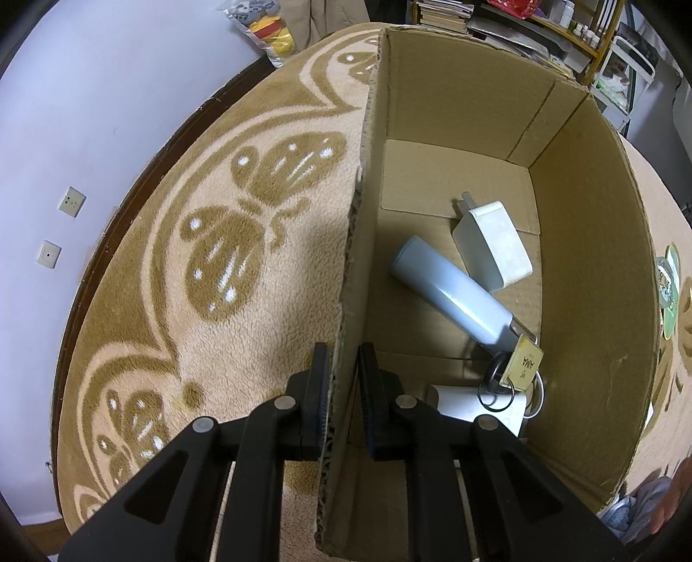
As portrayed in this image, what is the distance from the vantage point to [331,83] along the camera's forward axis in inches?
9.93

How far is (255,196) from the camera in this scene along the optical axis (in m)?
0.217

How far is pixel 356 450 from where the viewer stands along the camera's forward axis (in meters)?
0.154

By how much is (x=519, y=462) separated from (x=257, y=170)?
266 millimetres

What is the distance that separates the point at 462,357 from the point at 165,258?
10.50 inches

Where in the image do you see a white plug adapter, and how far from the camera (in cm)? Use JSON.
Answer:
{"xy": [493, 246], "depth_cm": 13.3}

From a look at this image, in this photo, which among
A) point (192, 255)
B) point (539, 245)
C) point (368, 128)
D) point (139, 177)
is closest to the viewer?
point (368, 128)

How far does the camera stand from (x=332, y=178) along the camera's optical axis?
0.210 metres

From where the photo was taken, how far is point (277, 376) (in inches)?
6.92

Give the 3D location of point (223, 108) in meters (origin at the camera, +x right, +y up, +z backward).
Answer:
(-0.503, 0.737, -0.873)

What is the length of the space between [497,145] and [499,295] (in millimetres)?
122

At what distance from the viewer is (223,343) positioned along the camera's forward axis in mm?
188

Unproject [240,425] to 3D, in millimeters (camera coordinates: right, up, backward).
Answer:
(-32, -45, -71)

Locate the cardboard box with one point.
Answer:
[597,242]

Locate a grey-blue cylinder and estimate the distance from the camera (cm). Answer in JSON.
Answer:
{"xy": [454, 294], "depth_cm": 14.6}

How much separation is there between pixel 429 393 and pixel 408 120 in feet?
0.633

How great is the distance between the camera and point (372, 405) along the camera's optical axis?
0.251ft

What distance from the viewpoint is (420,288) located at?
0.505 feet

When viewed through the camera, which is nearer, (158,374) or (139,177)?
(158,374)
